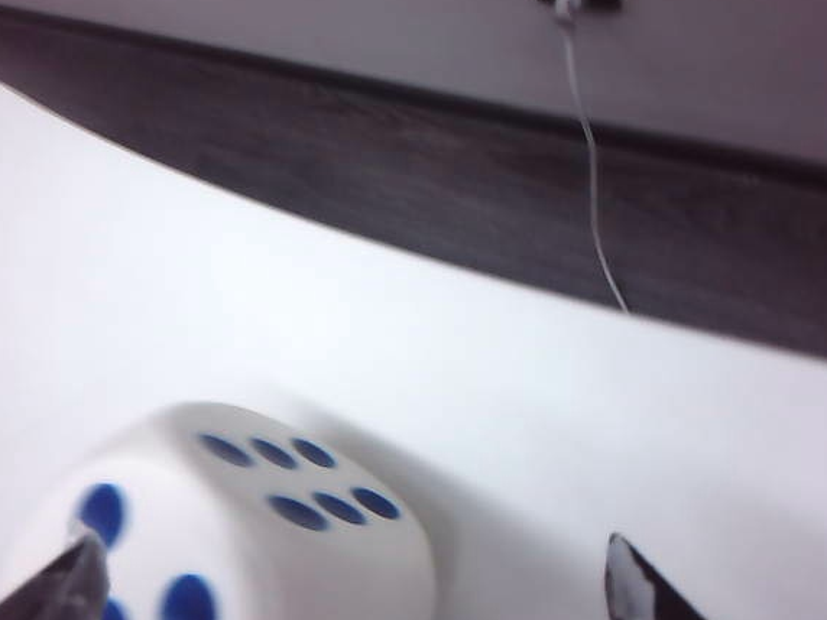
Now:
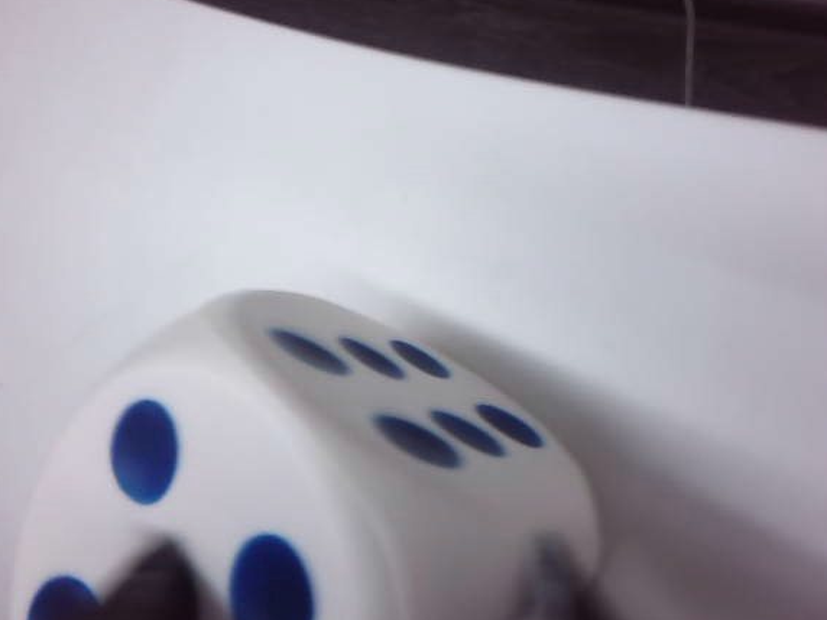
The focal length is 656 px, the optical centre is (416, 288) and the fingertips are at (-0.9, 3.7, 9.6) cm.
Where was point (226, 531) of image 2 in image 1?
[158, 571]
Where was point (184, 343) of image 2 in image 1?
[133, 443]
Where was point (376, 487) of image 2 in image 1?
[270, 543]
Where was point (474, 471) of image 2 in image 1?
[340, 535]
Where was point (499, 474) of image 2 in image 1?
[359, 537]
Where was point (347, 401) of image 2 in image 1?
[249, 485]
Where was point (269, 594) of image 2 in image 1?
[187, 612]
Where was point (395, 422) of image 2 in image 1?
[283, 500]
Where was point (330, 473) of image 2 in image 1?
[232, 535]
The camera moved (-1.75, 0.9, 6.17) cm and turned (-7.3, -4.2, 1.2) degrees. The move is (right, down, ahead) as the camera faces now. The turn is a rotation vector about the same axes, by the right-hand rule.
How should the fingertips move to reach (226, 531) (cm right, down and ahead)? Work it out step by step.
In image 1: (158, 571)
Lens distortion: small
Corrected for the turn = (158, 571) rotated by (7.3, 4.2, -1.2) degrees = (227, 475)
Parallax in y = 475 − 531 = -56 px
Pixels from centre = 475 − 288 = 187 px
Depth = (focal length × move down − pixels from centre × move ahead) ÷ parallax = (656 × 0.9 − 187 × 6.17) ÷ (-56) = (590.4 − 1153.79) ÷ (-56) = -563.39 ÷ (-56) = 10.1 cm
Right of the camera = (x − centre x) × depth ÷ focal length = (226 − 416) × 10.1 ÷ 656 = -2.9 cm
Down from the camera = (y − centre y) × depth ÷ focal length = (531 − 288) × 10.1 ÷ 656 = 3.7 cm
Offset = (right, down, depth) − fingertips = (-2.9, 3.7, 10.1) − (-0.9, 3.7, 9.6) = (-2.0, 0.0, 0.5) cm
Would closing now pinch that exact spot? yes
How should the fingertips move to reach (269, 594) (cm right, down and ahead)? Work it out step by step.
In image 1: (187, 612)
Lens distortion: small
Corrected for the turn = (187, 612) rotated by (7.3, 4.2, -1.2) degrees = (255, 512)
Parallax in y = 512 − 594 = -82 px
Pixels from centre = 512 − 288 = 224 px
Depth = (focal length × move down − pixels from centre × move ahead) ÷ parallax = (656 × 0.9 − 224 × 6.17) ÷ (-82) = (590.4 − 1382.08) ÷ (-82) = -791.68 ÷ (-82) = 9.7 cm
Right of the camera = (x − centre x) × depth ÷ focal length = (269 − 416) × 9.7 ÷ 656 = -2.2 cm
Down from the camera = (y − centre y) × depth ÷ focal length = (594 − 288) × 9.7 ÷ 656 = 4.5 cm
Offset = (right, down, depth) − fingertips = (-2.2, 4.5, 9.7) − (-0.9, 3.7, 9.6) = (-1.3, 0.8, 0.1) cm
Would closing now pinch that exact spot? yes
